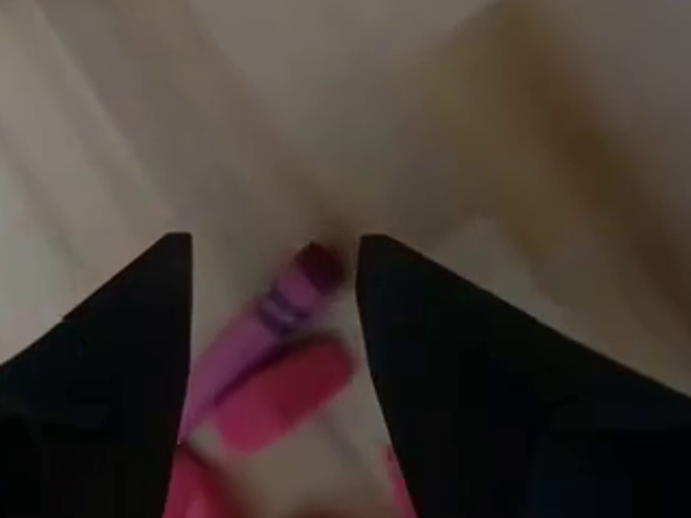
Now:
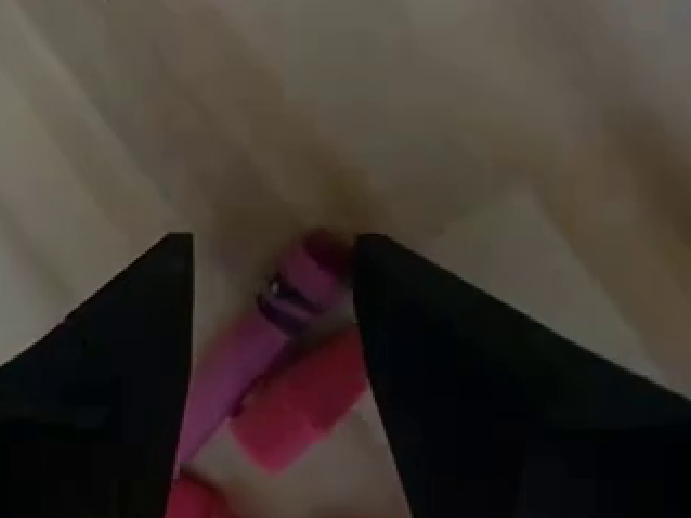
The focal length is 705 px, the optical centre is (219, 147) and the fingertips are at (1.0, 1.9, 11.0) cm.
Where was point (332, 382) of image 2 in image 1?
[306, 381]
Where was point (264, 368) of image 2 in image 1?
[247, 365]
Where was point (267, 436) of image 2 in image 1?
[246, 425]
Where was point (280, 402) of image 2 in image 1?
[260, 396]
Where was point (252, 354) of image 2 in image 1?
[238, 352]
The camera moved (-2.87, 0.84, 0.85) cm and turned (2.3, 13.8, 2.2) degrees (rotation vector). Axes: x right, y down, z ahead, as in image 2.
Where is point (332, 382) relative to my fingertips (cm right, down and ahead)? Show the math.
In image 1: (306, 381)
Lens distortion: small
Without the rotation = (306, 381) rotated by (-2.3, -13.8, -2.2) degrees = (145, 412)
Parallax in x = 145 - 332 = -187 px
Pixels from centre = 145 - 219 = -74 px
Depth = (focal length * move right - pixels from centre * move ahead) / parallax = (705 * (-2.87) - (-74) * 0.85) / (-187) = (-2023.35 - (-62.9)) / (-187) = -1960.45 / (-187) = 10.5 cm
Right of the camera = (x - centre x) * depth / focal length = (332 - 219) * 10.5 / 705 = 1.7 cm
Down from the camera = (y - centre y) * depth / focal length = (382 - 147) * 10.5 / 705 = 3.5 cm
Offset = (right, down, depth) - fingertips = (1.7, 3.5, 10.5) - (1.0, 1.9, 11.0) = (0.7, 1.6, -0.5) cm
Between the fingers? maybe
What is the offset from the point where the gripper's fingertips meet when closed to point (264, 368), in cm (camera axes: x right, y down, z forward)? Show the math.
In image 1: (247, 365)
Lens distortion: small
Without the rotation = (247, 365) rotated by (-2.3, -13.8, -2.2) degrees = (84, 403)
Parallax in x = 84 - 264 = -180 px
Pixels from centre = 84 - 219 = -135 px
Depth = (focal length * move right - pixels from centre * move ahead) / parallax = (705 * (-2.87) - (-135) * 0.85) / (-180) = (-2023.35 - (-114.75)) / (-180) = -1908.6 / (-180) = 10.6 cm
Right of the camera = (x - centre x) * depth / focal length = (264 - 219) * 10.6 / 705 = 0.7 cm
Down from the camera = (y - centre y) * depth / focal length = (368 - 147) * 10.6 / 705 = 3.3 cm
Offset = (right, down, depth) - fingertips = (0.7, 3.3, 10.6) - (1.0, 1.9, 11.0) = (-0.3, 1.4, -0.4) cm
Between the fingers? maybe
